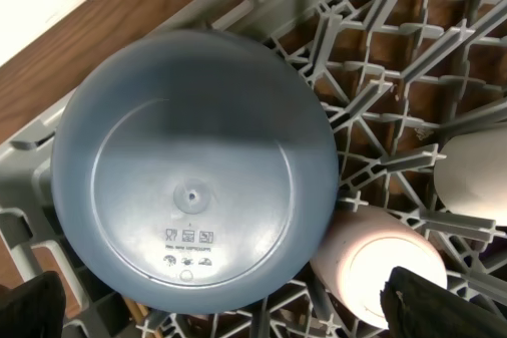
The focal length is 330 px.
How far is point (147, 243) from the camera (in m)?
0.198
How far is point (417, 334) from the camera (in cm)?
8.2
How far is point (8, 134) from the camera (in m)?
0.350
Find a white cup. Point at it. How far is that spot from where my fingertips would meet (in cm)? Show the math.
Where the fingertips would meet: at (217, 298), depth ≈ 9.5 cm
White cup: at (372, 244), depth ≈ 17.8 cm
Forward = object depth - fingertip depth = 17.8 - 9.5 = 8.3 cm
Right of the fingertips ≈ 8.5 cm
Down from the fingertips ≈ 0.1 cm
Total distance = √(forward² + right² + down²) = √(8.3² + 8.5² + 0.1²) = 11.9 cm
